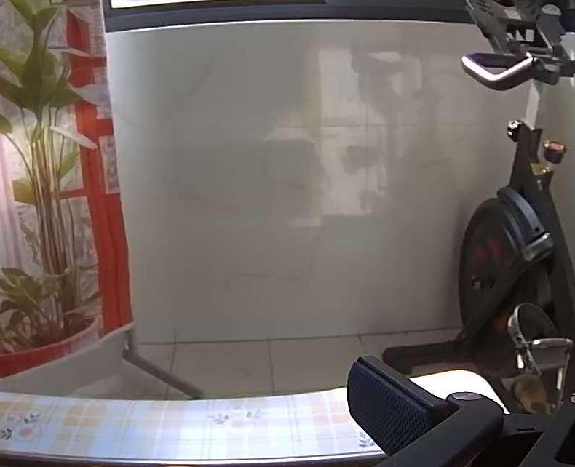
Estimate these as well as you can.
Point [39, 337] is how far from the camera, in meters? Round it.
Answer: approx. 1.21m
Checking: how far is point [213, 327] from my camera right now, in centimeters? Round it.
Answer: approx. 170cm
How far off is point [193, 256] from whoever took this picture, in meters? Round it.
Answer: approx. 1.61m
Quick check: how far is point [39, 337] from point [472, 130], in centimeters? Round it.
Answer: approx. 135cm
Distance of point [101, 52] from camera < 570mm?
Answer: no
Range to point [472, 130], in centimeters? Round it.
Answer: approx. 158cm
